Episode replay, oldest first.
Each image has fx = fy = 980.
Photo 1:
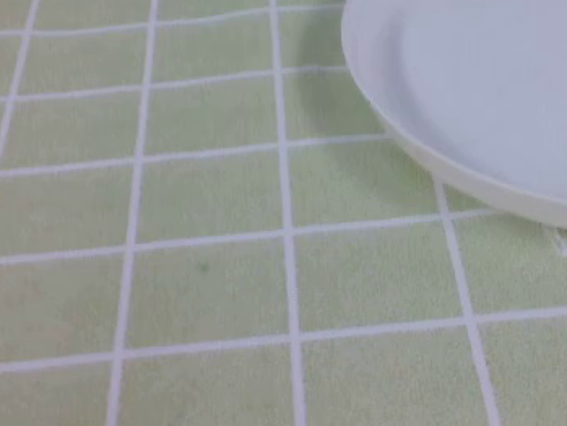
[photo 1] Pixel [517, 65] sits three hundred forty-one millimetres from the camera.
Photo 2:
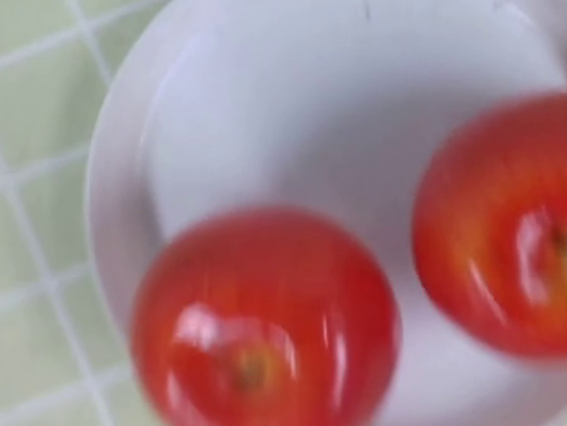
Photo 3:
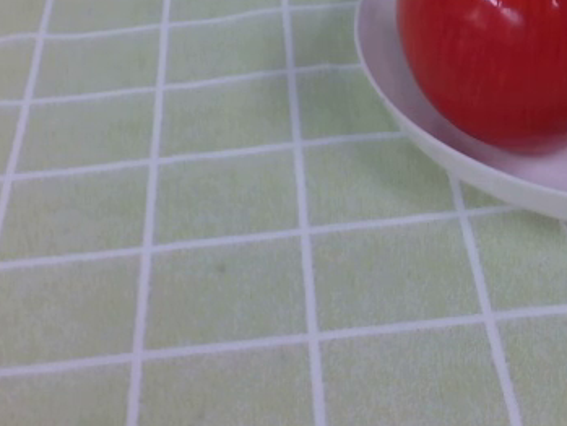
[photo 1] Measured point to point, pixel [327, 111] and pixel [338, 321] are ninety-two millimetres apart.
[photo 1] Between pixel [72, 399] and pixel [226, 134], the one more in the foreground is pixel [72, 399].
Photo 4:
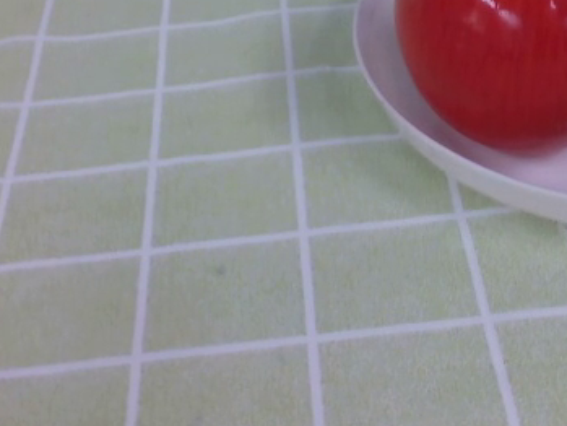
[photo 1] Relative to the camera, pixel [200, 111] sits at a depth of three hundred forty-five millimetres.
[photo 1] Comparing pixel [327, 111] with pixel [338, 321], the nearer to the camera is pixel [338, 321].
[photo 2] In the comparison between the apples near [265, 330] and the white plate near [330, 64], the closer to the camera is the apples.
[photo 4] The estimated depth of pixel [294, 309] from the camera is two hundred seventy-nine millimetres.
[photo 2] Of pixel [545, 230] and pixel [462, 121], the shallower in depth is pixel [545, 230].
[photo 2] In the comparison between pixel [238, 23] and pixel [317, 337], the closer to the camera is pixel [317, 337].
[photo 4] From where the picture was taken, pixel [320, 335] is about two hundred seventy-two millimetres away.
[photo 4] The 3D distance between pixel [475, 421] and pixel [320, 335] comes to forty-nine millimetres.
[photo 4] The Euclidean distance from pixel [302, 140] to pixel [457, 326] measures ninety-two millimetres.
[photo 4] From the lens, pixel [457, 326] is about two hundred sixty-eight millimetres away.
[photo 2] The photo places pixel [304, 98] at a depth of three hundred thirty-eight millimetres.
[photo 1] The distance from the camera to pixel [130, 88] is three hundred fifty-nine millimetres.
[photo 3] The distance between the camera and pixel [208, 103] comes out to three hundred forty-nine millimetres.
